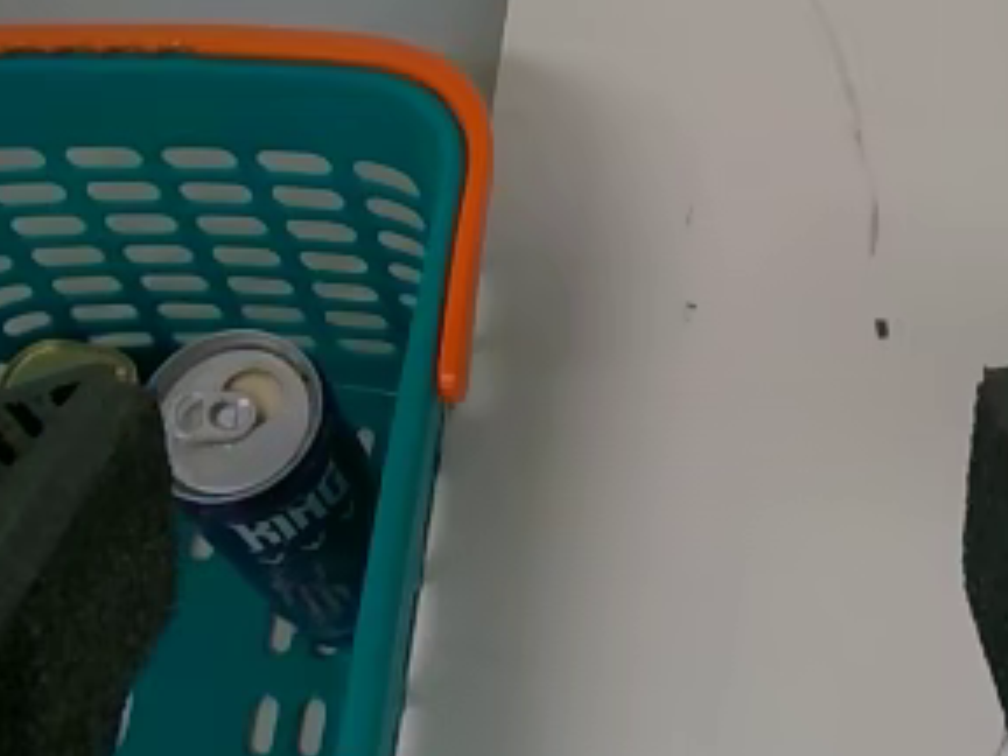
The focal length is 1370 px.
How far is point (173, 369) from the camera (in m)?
0.400
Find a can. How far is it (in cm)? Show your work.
Pixel: (267, 463)
Edges: (200, 531), (359, 442)
Apparent size = √((359 - 200)² + (531 - 442)²) = 182 px
Physical size ≈ 5.2 cm
Distance = focal length × physical size / apparent size = 1370 × 5.2 / 182 = 39.1 cm
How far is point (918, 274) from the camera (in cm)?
41.9
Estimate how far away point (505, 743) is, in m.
0.357
